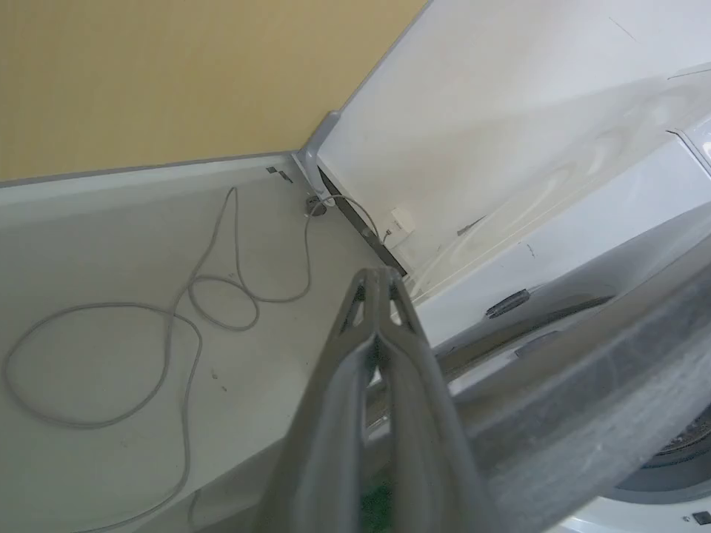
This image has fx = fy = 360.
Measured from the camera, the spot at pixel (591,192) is 40.8 cm away.
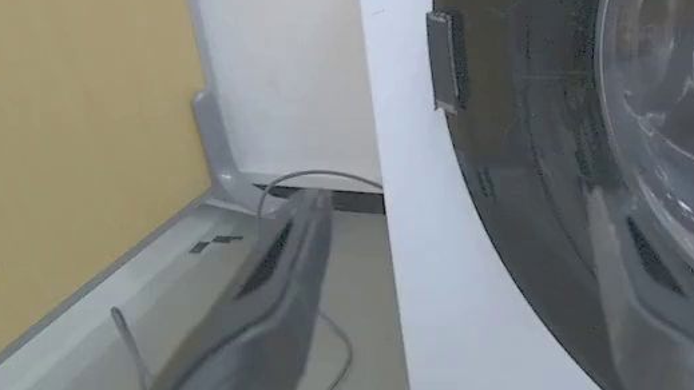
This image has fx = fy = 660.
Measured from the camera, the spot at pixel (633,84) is 40.2 cm away.
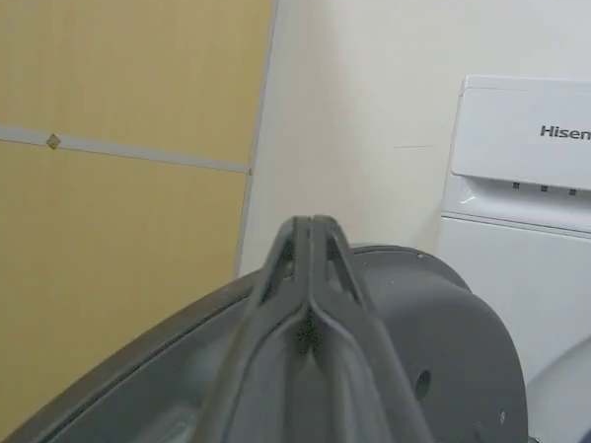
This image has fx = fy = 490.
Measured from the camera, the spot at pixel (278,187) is 102.9 cm away.
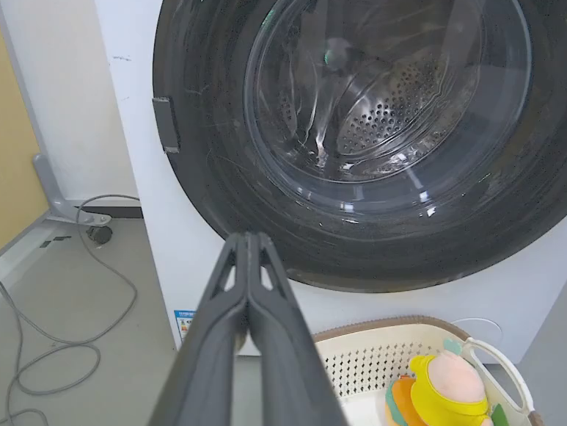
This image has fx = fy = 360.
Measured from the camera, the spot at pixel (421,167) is 49.5 cm away.
